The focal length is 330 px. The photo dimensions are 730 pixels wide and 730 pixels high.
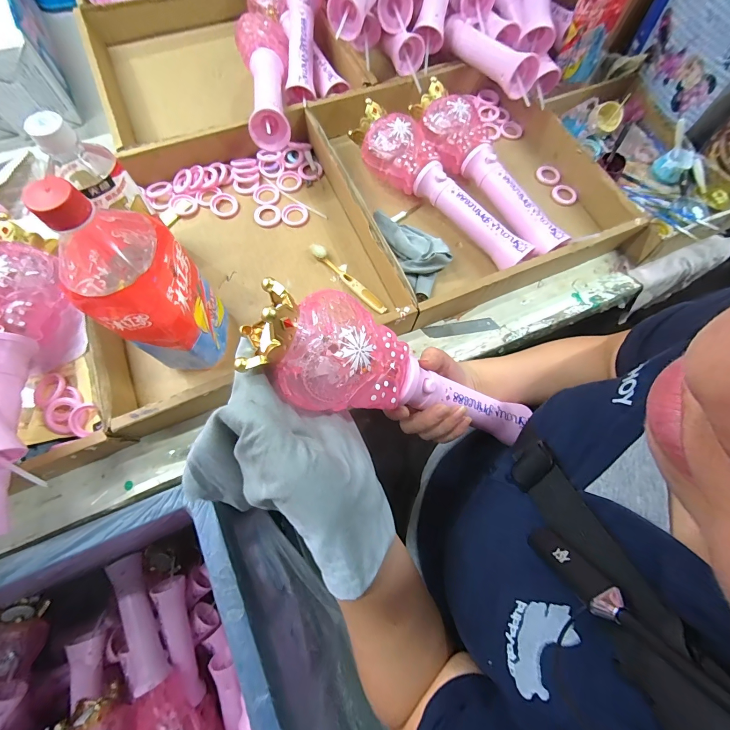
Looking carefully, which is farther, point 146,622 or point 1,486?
point 146,622

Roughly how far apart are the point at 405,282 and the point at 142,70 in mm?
626

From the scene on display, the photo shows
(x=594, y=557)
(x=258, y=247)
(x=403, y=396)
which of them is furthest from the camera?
(x=258, y=247)

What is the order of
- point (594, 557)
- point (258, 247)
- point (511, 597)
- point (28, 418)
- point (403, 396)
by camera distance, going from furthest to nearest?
point (258, 247) > point (28, 418) > point (403, 396) > point (511, 597) > point (594, 557)

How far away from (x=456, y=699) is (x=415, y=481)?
258 millimetres

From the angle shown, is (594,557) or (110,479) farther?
(110,479)

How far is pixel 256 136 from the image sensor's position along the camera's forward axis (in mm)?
432

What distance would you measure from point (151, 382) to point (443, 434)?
1.112ft

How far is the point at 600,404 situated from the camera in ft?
0.835

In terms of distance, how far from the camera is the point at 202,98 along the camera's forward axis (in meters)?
0.565

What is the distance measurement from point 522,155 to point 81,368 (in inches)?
27.29

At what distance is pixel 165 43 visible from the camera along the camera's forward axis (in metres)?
0.591

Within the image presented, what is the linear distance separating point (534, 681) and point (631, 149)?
28.81 inches

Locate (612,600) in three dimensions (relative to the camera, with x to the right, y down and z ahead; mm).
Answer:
(114, 109, 153)

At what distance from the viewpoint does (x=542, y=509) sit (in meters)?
0.232

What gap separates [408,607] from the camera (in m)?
0.240

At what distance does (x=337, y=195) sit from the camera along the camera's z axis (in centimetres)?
49.1

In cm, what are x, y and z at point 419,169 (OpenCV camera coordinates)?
(7.4, -26.8, 45.4)

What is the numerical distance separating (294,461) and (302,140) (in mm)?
526

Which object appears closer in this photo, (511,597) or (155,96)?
(511,597)

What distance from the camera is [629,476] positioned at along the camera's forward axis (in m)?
0.196

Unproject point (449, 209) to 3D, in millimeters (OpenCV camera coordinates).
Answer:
(116, -214, 458)

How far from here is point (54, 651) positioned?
551 mm
